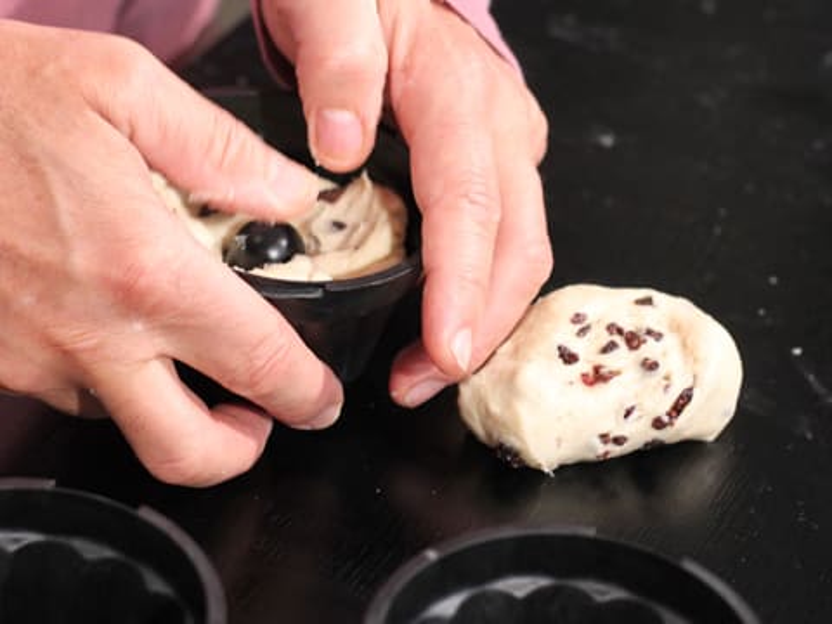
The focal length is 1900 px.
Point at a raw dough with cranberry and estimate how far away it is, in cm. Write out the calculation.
Location: (602, 378)
Endpoints: (460, 403), (737, 354)
Apparent span = sqrt((737 - 460)^2 + (403 - 354)^2) = 281 px
Physical span ≈ 7.6 cm
Depth = focal length * physical span / apparent span = 1900 * 7.6 / 281 = 51.4 cm
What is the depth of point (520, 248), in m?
0.527
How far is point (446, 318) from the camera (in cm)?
49.5
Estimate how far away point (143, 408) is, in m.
0.469
